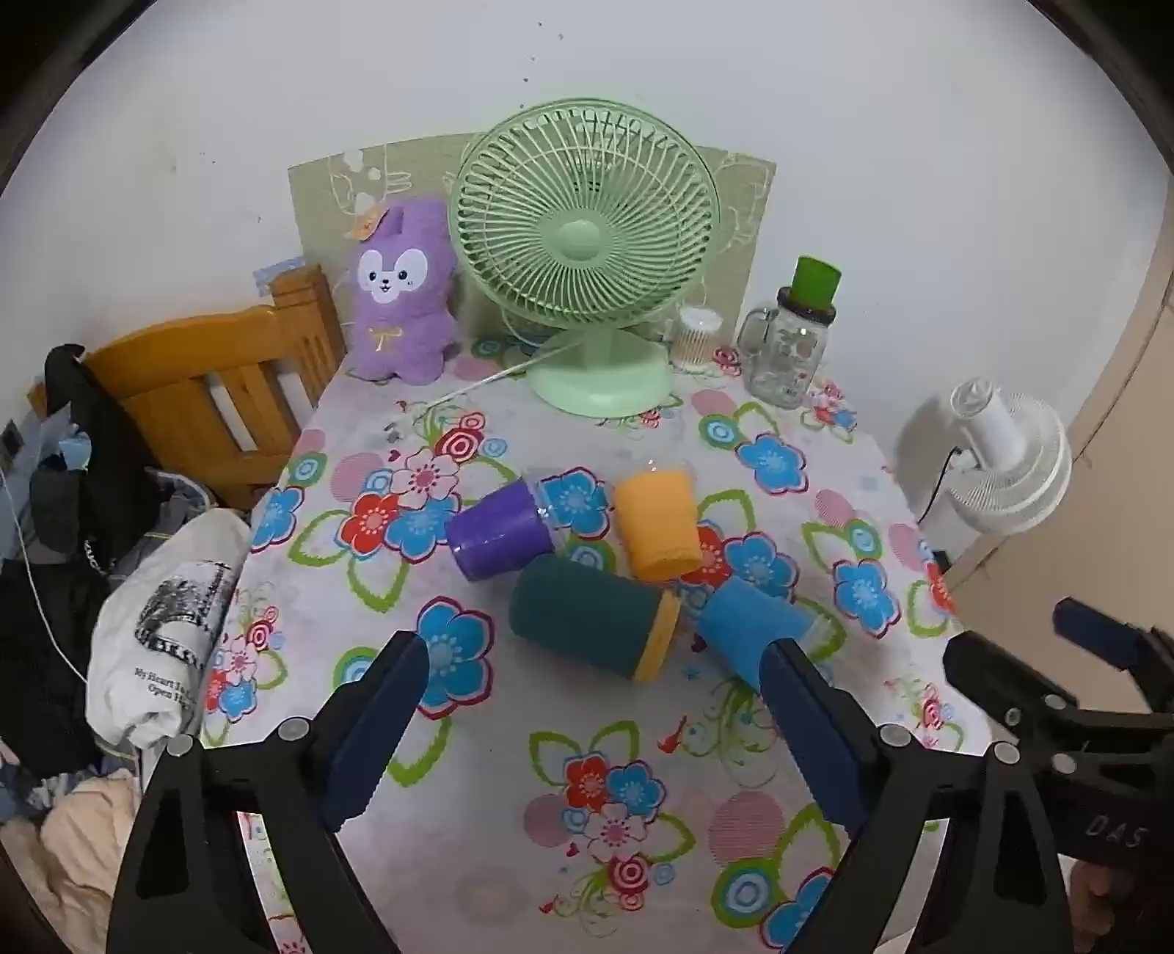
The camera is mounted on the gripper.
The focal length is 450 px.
Question: will need to grip the orange cup at (654,501), how wide is it
Answer: Approximately 6.0 centimetres.

Question: From the image, estimate how long the orange cup at (654,501) really is.
Answer: Approximately 8.6 centimetres.

Question: What's the distance from my viewpoint to the green desk fan at (585,213)?
Answer: Approximately 27.4 centimetres.

Question: How far do you reckon the purple cup at (499,534) is from the orange cup at (654,501)?
Answer: Approximately 11.9 centimetres.

